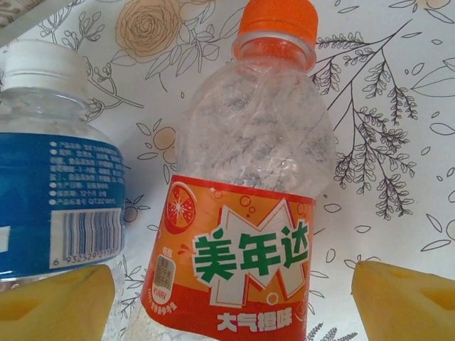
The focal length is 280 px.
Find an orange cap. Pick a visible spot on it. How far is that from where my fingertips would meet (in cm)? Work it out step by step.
Where the fingertips would meet: pixel (233, 275), depth ≈ 9.3 cm
Orange cap: pixel (291, 17), depth ≈ 9.6 cm
Forward = object depth − fingertip depth = 9.6 − 9.3 = 0.3 cm
Right of the fingertips ≈ 2.0 cm
Down from the fingertips ≈ -8.9 cm
Total distance = √(forward² + right² + down²) = √(0.3² + 2.0² + (-8.9)²) = 9.1 cm
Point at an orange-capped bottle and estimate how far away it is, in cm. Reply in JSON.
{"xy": [228, 276], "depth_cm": 7.2}
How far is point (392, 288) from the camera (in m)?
0.073
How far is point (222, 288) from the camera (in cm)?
7.2
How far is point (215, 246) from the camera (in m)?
0.073
